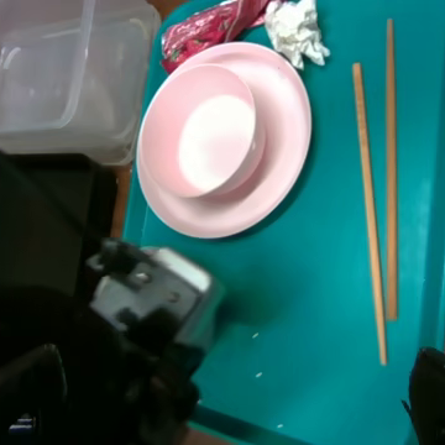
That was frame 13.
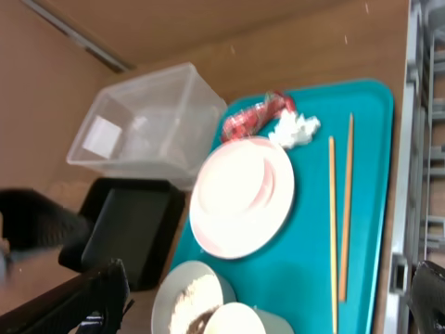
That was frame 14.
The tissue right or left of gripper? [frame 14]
right
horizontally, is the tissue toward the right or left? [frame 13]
right
